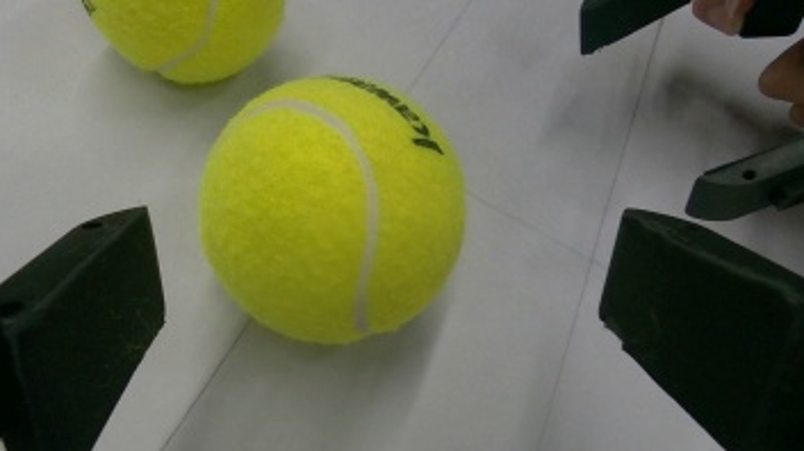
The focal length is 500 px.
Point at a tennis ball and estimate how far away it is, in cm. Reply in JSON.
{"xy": [331, 190], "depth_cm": 9.6}
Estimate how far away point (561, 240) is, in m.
0.184
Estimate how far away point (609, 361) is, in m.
0.164
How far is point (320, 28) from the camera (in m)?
0.212
